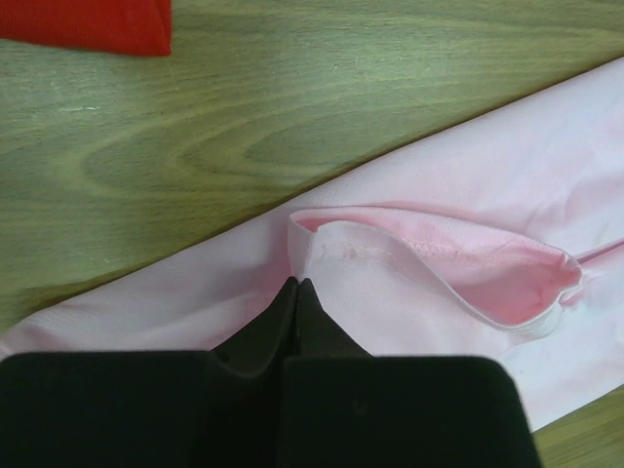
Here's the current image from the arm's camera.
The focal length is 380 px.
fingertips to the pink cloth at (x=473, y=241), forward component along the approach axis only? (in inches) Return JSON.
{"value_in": 1.5}
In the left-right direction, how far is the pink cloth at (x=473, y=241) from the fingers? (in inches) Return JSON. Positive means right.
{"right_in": 3.3}
